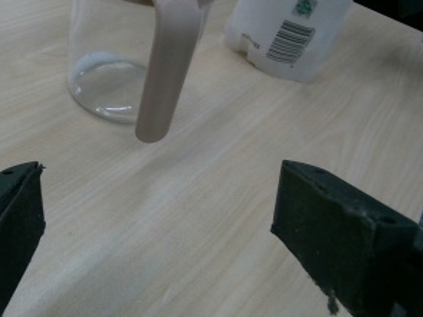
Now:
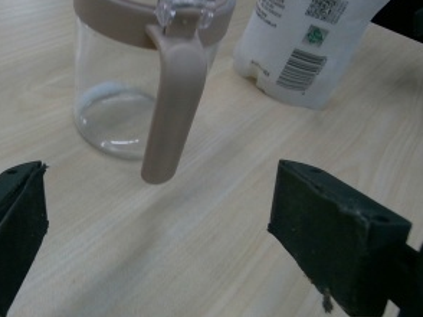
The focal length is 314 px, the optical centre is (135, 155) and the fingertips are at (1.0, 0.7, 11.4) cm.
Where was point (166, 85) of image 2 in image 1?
[160, 39]
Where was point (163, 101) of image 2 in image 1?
[156, 57]
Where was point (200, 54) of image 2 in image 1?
[195, 7]
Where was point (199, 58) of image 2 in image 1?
[193, 10]
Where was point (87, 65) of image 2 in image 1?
[81, 28]
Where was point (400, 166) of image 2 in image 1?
[382, 135]
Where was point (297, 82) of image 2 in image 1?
[286, 55]
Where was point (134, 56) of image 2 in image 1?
[129, 17]
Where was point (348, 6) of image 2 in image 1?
out of view
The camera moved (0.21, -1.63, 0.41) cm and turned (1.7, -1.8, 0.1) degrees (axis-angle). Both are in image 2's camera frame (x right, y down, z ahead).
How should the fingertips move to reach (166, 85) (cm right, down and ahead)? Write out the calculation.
Same point in image 1: (160, 39)
Lens distortion: small
Without the rotation = (160, 39) rotated by (-1.7, 1.8, -0.1) degrees = (169, 49)
Parallax in y = 49 - 85 = -36 px
Pixels from centre = 49 - 155 = -106 px
Depth = (focal length · move down - pixels from centre · move ahead) / parallax = (314 · (-1.63) - (-106) · 0.41) / (-36) = (-511.82 - (-43.46)) / (-36) = -468.36 / (-36) = 13.0 cm
Right of the camera = (x - centre x) · depth / focal length = (166 - 135) · 13.0 / 314 = 1.3 cm
Down from the camera = (y - centre y) · depth / focal length = (85 - 155) · 13.0 / 314 = -2.9 cm
From the fingertips = (right, down, depth) - fingertips = (1.3, -2.9, 13.0) - (1.0, 0.7, 11.4) = (0.3, -3.6, 1.6) cm
Between the fingers? no
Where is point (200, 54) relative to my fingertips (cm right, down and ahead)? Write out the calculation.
Same point in image 1: (195, 7)
Lens distortion: small
Without the rotation = (195, 7) rotated by (-1.7, 1.8, -0.1) degrees = (204, 17)
Parallax in y = 17 - 54 = -37 px
Pixels from centre = 17 - 155 = -138 px
Depth = (focal length · move down - pixels from centre · move ahead) / parallax = (314 · (-1.63) - (-138) · 0.41) / (-37) = (-511.82 - (-56.58)) / (-37) = -455.24 / (-37) = 12.3 cm
Right of the camera = (x - centre x) · depth / focal length = (200 - 135) · 12.3 / 314 = 2.5 cm
Down from the camera = (y - centre y) · depth / focal length = (54 - 155) · 12.3 / 314 = -4.0 cm
From the fingertips = (right, down, depth) - fingertips = (2.5, -4.0, 12.3) - (1.0, 0.7, 11.4) = (1.5, -4.7, 0.9) cm
Between the fingers? no
